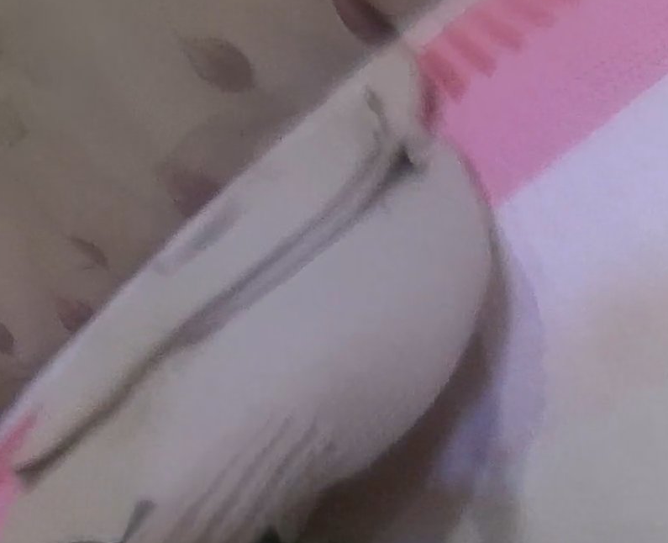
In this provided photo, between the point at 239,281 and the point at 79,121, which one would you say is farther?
the point at 79,121

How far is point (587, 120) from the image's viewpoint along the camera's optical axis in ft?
0.881

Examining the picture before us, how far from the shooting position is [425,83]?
0.422m

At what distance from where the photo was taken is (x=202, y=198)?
708mm

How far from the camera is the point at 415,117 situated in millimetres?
370

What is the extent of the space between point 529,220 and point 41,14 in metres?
0.557

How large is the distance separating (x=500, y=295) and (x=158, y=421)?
0.739ft

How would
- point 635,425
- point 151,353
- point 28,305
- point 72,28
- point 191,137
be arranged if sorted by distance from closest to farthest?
point 635,425
point 151,353
point 72,28
point 191,137
point 28,305

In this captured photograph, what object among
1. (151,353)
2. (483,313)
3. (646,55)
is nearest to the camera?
(483,313)

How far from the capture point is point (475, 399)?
0.203 meters

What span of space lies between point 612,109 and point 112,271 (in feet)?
2.073

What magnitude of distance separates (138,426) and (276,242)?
146mm

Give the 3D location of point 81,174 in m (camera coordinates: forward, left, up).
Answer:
(0.674, 0.281, 0.118)

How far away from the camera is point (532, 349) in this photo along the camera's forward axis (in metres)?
0.201

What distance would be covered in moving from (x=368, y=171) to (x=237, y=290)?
4.35 inches

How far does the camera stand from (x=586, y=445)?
160 mm

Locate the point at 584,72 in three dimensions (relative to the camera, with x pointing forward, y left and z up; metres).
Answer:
(0.298, -0.132, 0.105)

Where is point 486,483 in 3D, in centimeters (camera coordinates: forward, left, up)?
(17.5, -4.7, -6.0)

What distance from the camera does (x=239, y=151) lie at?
0.678 meters

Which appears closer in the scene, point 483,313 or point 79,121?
point 483,313

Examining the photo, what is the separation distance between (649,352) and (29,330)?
2.726ft

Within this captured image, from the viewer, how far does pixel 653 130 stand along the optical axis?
22.8cm
